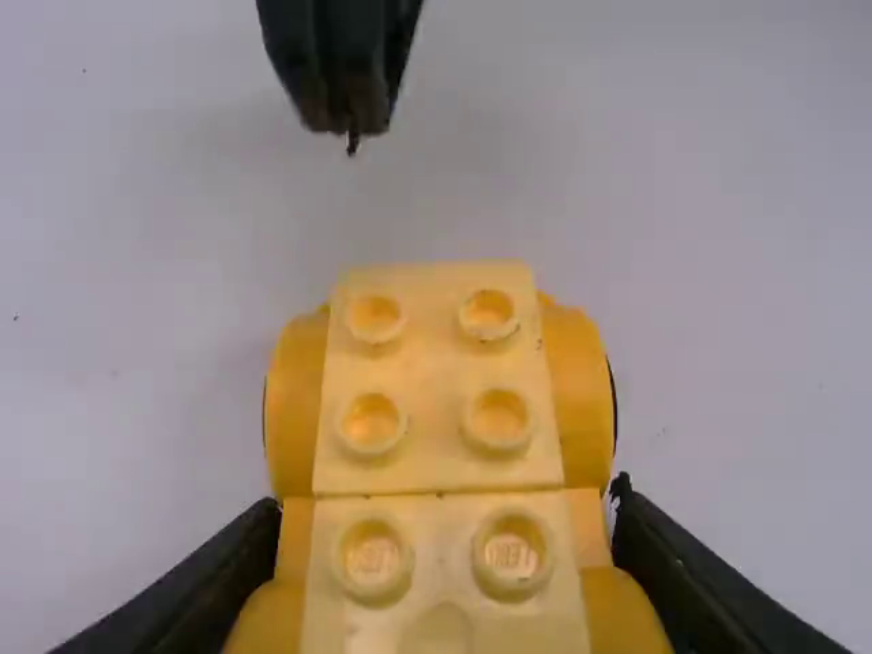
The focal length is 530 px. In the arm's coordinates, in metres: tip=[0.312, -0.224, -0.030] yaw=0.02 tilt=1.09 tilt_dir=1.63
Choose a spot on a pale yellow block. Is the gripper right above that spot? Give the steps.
Pale yellow block: pixel (425, 339)
Going straight down, the gripper lands at: (450, 525)
Gap right in the picture ≈ -0.001 m
Gap up in the picture ≈ 0.012 m
Picture right, in the arm's axes = (cos(yaw), sin(yaw)) = (cos(0.02), sin(0.02)) = (1.000, 0.020)
Picture up, in the arm's axes = (-sin(yaw), cos(yaw)) = (-0.020, 1.000)
Move = gap right × picture right + gap up × picture up = -0.001 × (1.000, 0.020) + 0.012 × (-0.020, 1.000) = (-0.001, 0.012) m
Target = tip + move = (0.312, -0.224) + (-0.001, 0.012) = (0.311, -0.212) m
Length of the move = √((-0.001)² + 0.012²) = 0.012 m
Lined up (within 0.02 m)? 0.012 < 0.02, so yes
